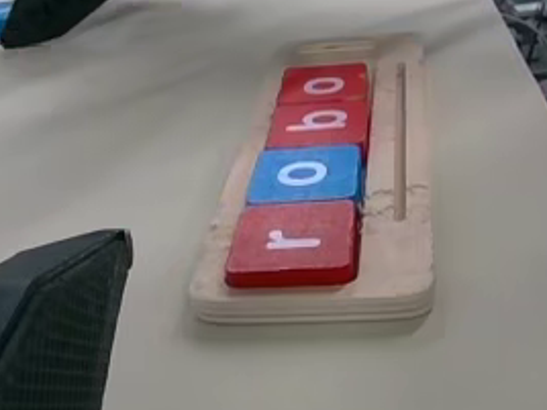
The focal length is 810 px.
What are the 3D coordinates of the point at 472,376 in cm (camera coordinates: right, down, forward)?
(4.4, 3.8, 17.3)

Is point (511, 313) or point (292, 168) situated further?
point (292, 168)

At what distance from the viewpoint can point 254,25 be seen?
0.377m

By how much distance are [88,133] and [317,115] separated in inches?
3.62

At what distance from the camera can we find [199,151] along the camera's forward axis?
0.928ft

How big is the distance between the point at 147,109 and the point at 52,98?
1.87 inches

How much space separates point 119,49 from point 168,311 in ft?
0.646

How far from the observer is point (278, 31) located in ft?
1.206

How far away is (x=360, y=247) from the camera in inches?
8.19

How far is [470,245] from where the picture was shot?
21.2cm

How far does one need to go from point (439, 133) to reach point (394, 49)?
0.218 feet

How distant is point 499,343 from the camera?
0.591 feet

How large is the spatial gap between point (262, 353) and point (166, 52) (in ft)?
0.681

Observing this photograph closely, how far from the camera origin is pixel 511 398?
6.54 inches

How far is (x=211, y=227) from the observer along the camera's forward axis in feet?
0.748

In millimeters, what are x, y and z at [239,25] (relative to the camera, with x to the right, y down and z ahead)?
(-15, -85, 379)

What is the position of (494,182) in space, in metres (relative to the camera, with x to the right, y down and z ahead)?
(0.067, -0.007, 0.236)

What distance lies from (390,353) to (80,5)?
273 mm

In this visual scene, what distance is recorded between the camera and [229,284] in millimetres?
204
